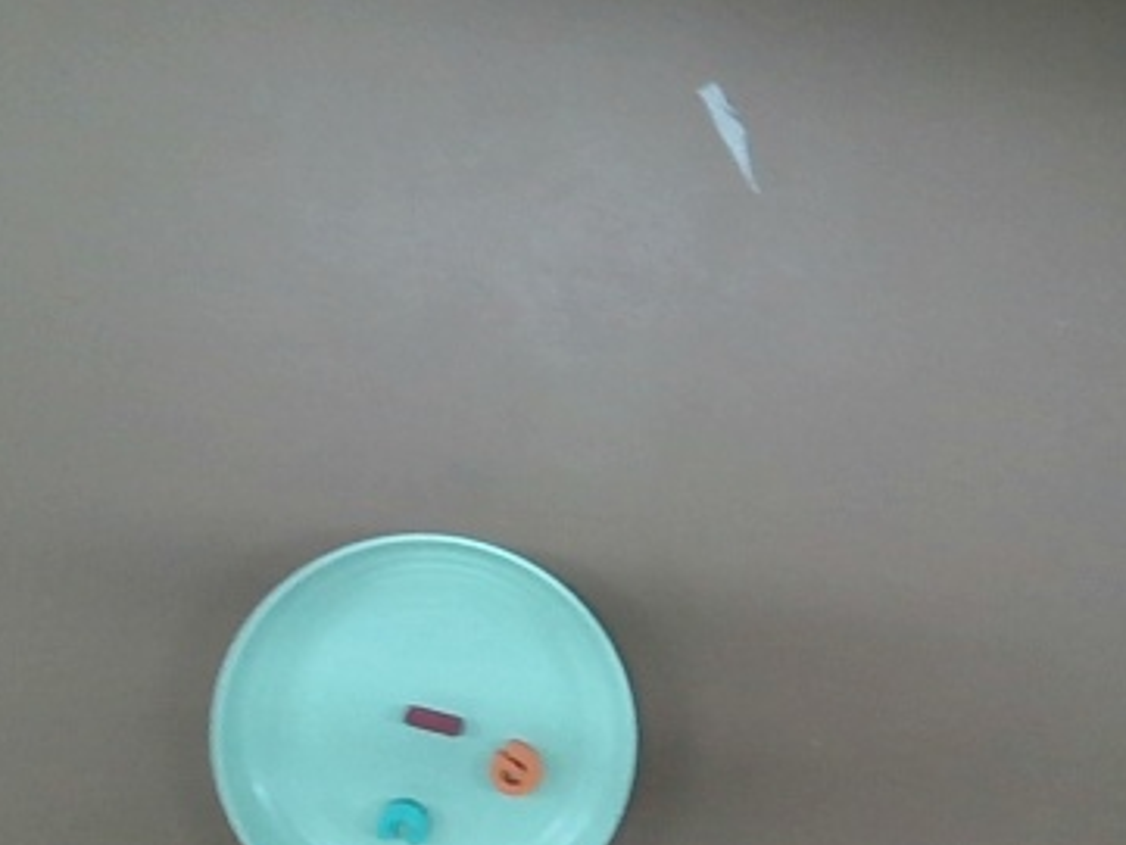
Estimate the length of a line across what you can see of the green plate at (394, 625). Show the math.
True size: about 19.9 cm
Edge pixels: (213, 737), (634, 737)
Size in the image = 634 - 213 = 421 px
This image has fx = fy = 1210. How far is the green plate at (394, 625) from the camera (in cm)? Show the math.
Depth = focal length * true size / size in the image = 1210 * 19.9 / 421 = 57.2 cm
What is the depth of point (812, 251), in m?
0.57
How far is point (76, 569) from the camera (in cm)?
57.8
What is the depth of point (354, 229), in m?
0.57
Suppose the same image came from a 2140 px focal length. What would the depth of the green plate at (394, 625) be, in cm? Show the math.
Depth = focal length * true size / size in the image = 2140 * 19.9 / 421 = 101.2 cm
